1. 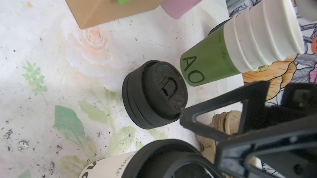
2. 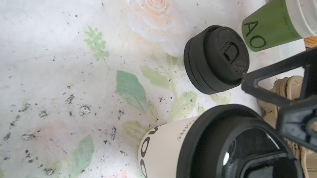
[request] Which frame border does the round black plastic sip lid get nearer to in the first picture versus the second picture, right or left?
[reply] left
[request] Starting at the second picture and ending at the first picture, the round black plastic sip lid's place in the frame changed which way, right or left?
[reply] left
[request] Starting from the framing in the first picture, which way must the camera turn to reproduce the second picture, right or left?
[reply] left
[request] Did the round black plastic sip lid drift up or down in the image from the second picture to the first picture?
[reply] down
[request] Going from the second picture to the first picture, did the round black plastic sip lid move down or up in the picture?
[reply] down
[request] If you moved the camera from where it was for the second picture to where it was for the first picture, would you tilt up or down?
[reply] up
